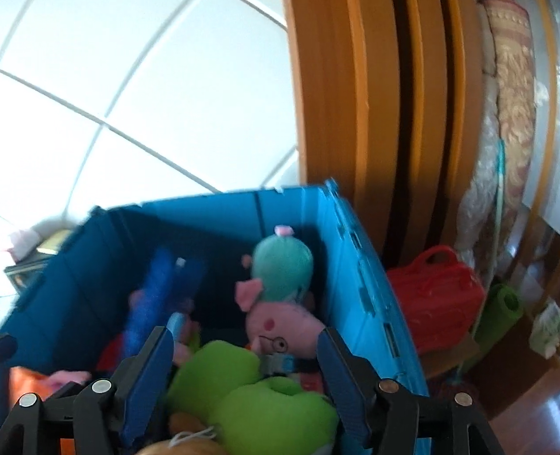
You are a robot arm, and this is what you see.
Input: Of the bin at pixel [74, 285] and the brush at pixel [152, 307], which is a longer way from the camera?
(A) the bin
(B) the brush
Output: A
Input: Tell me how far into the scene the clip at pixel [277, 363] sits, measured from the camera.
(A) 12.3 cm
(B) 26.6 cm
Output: B
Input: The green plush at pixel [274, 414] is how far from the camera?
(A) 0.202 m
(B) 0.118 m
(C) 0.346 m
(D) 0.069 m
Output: A
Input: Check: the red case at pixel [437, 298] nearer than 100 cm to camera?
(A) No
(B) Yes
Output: B
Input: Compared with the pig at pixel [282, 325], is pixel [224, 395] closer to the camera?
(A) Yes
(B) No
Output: A
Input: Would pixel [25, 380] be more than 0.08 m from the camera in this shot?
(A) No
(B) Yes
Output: B
